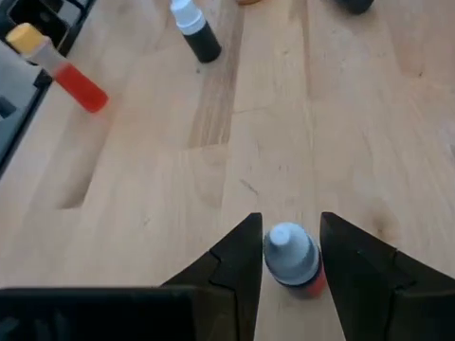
would the white cap near 291,251 travel farther from the camera or closer to it on its way to the black dropper bottle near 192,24?
farther
Which direction, right or left, would a robot push the black dropper bottle to get it to the white cap near 291,251?
right
quick one: in the image, would the black dropper bottle go down or up to get to the white cap near 291,251?
down
Is the gripper opening of 1.5 inches too narrow to fit around the white cap near 291,251?
no
